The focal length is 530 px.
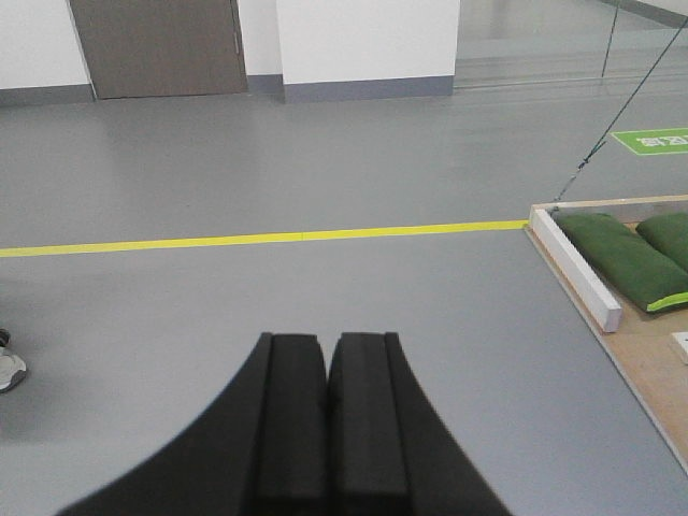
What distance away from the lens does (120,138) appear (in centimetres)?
272.6

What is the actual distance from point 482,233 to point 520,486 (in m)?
0.916

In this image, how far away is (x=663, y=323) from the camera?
1.353 metres

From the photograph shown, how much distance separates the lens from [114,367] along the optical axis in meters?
1.354

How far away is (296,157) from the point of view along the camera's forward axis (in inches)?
94.36

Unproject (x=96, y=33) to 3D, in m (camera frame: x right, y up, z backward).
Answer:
(-1.353, 1.154, -3.077)

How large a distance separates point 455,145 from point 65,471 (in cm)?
193.1

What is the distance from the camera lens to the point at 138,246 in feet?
6.003

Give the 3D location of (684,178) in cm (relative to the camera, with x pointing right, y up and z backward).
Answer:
(136.2, 21.2, -205.7)

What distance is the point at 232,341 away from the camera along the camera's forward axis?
1406 mm

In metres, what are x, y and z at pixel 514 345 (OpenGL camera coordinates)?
(0.460, -0.281, -1.336)

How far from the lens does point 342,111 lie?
2893 millimetres

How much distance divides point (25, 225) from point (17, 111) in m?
1.581

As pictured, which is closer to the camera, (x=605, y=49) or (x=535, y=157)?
(x=535, y=157)

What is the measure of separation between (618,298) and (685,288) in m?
0.156

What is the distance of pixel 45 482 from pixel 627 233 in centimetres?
162.2

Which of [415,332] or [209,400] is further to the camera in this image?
[415,332]

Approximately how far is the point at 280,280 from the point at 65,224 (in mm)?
932

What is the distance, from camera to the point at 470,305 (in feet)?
4.828

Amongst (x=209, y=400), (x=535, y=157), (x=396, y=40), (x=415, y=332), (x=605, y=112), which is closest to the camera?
(x=209, y=400)

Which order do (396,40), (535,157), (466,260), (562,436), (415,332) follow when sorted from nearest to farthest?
(562,436), (415,332), (466,260), (535,157), (396,40)

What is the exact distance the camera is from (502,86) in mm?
3085

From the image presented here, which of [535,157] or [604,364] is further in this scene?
[535,157]
